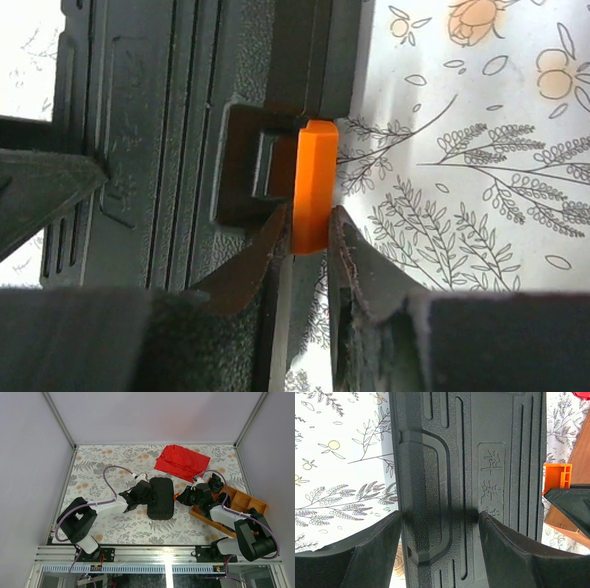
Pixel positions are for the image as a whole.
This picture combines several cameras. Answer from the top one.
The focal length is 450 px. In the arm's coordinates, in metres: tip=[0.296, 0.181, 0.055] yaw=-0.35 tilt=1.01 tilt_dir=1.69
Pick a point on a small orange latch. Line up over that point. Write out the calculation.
Small orange latch: pixel (312, 184)
Going straight down, the gripper lands at: (381, 202)
Error right in the picture ≈ 0.009 m (measured parallel to the ground, though from here the point appears left of the landing spot)
Error up in the picture ≈ 0.012 m
Picture right, in the arm's axes = (cos(yaw), sin(yaw)) = (cos(-0.35), sin(-0.35)) = (0.939, -0.343)
Picture up, in the arm's axes = (-sin(yaw), cos(yaw)) = (0.343, 0.939)
Move = error right × picture right + error up × picture up = 0.009 × (0.939, -0.343) + 0.012 × (0.343, 0.939) = (0.013, 0.008) m
Target = tip + move = (0.296, 0.181) + (0.013, 0.008) = (0.309, 0.189) m
Distance to move = √(0.013² + 0.008²) = 0.015 m
Already lined up (within 0.02 m)? 0.015 < 0.02, so yes
